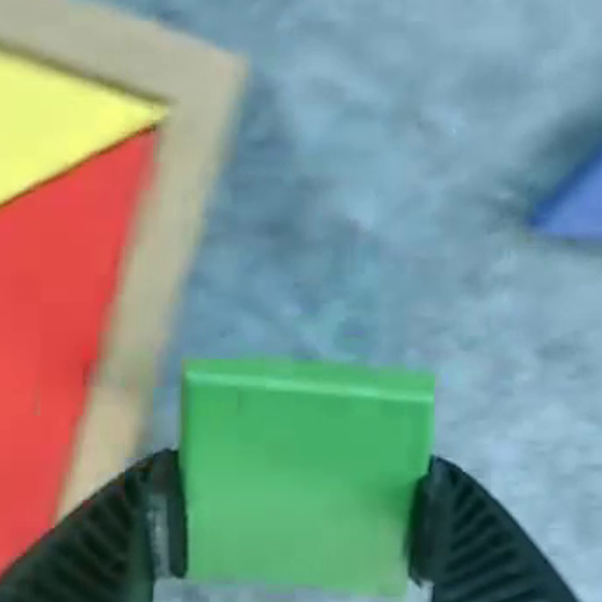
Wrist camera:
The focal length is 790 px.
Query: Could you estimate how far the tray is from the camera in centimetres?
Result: 12.3 cm
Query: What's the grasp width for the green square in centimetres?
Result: 3.4 cm
